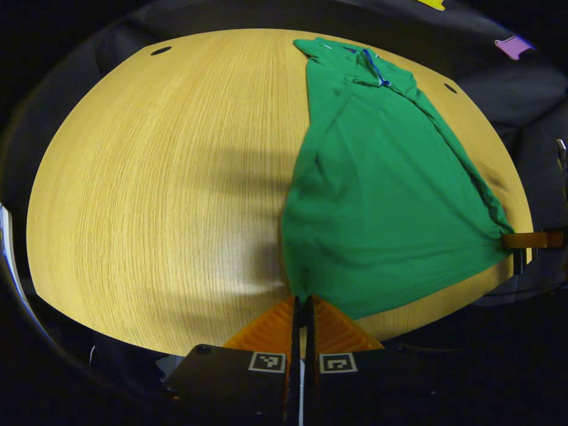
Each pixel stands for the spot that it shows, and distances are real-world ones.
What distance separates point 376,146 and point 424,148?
0.10 meters

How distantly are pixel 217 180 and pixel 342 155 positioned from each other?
121 millimetres

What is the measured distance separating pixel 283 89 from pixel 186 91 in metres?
0.12

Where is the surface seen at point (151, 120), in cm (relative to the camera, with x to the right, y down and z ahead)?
(-15.2, -11.9, 15.0)

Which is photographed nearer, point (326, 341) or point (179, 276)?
point (326, 341)

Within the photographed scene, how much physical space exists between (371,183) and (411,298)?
144mm

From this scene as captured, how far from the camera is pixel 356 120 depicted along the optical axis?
0.624ft

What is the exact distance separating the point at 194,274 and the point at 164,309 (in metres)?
0.05

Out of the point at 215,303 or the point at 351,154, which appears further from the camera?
the point at 351,154

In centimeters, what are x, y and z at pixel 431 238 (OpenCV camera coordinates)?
(16.3, 3.1, 16.3)

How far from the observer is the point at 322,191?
0.16 meters

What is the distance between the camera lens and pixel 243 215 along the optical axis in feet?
0.49

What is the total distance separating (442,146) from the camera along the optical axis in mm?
208

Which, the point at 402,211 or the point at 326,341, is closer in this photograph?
the point at 326,341

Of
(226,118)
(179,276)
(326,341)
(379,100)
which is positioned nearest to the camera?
(326,341)

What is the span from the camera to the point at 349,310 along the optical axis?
139mm

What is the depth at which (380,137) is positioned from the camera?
0.19 m

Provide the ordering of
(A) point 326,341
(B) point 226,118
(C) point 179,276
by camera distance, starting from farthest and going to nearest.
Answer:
1. (B) point 226,118
2. (C) point 179,276
3. (A) point 326,341

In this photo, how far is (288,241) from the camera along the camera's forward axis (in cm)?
15.0

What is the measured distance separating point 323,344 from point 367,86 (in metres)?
0.35

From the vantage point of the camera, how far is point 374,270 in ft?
0.49

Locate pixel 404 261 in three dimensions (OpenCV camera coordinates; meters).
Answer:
(0.119, 0.055, 0.155)

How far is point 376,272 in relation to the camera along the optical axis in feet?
0.49
